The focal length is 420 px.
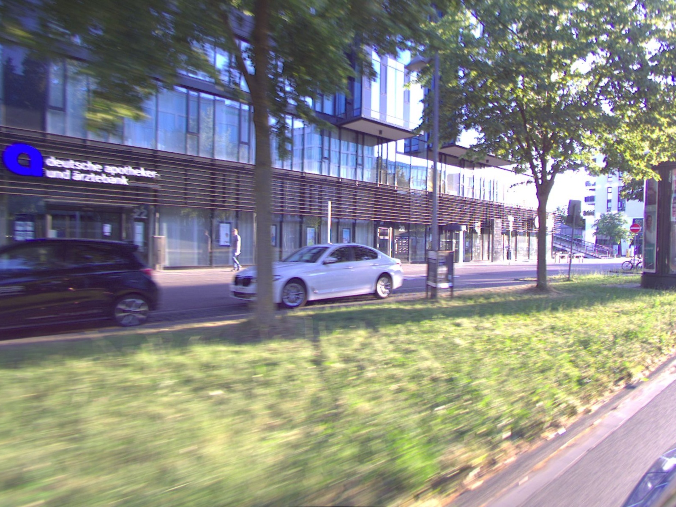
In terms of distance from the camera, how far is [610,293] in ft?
39.9

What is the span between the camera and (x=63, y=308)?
20.6 feet

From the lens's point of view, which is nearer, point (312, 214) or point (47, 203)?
point (47, 203)

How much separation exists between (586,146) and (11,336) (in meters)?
14.1

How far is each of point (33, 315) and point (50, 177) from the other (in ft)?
39.6

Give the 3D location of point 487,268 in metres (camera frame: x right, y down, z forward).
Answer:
(8.59, 0.86, 24.08)

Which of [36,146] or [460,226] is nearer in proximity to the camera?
[36,146]

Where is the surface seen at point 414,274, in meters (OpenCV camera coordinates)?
(3.48, 0.94, 19.17)

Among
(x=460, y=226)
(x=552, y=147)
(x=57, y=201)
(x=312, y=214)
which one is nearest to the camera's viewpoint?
(x=552, y=147)

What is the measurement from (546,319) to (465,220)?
85.4 ft

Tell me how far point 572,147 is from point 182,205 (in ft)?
49.5

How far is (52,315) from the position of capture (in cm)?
621

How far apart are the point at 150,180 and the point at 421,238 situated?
18.9 m

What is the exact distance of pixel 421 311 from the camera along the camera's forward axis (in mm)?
8628

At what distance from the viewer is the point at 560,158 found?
12610 mm

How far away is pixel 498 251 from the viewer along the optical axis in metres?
35.2

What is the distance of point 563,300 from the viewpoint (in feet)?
35.4

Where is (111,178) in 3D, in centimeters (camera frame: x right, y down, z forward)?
(-890, -285, 1641)

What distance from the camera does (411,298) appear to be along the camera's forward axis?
10.6 m

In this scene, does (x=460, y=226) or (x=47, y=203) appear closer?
(x=47, y=203)

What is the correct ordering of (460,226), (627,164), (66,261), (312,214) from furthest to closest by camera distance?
(460,226) > (312,214) > (627,164) > (66,261)

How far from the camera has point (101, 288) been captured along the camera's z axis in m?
6.63

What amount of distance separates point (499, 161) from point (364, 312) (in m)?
30.4
